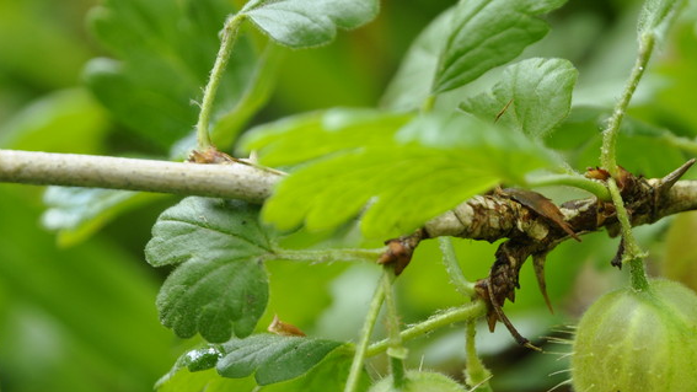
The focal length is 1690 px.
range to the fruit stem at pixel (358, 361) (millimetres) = 151
